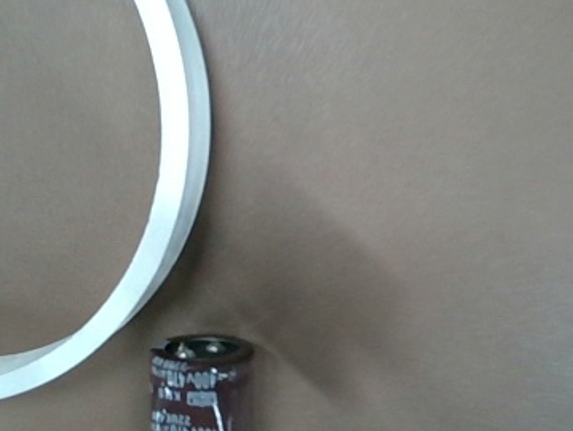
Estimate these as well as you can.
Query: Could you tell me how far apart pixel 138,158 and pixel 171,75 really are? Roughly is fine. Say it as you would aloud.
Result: Four centimetres
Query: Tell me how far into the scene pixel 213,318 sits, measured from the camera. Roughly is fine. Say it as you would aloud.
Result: Nineteen centimetres
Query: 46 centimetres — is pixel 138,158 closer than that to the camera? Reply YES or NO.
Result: YES
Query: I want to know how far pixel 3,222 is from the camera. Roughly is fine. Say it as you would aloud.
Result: Nineteen centimetres
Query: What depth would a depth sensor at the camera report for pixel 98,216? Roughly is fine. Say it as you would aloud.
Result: Nineteen centimetres
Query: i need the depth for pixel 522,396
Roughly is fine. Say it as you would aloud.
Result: Eighteen centimetres
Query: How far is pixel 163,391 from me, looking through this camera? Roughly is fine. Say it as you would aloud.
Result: Sixteen centimetres
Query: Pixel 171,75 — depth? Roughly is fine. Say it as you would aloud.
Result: Sixteen centimetres
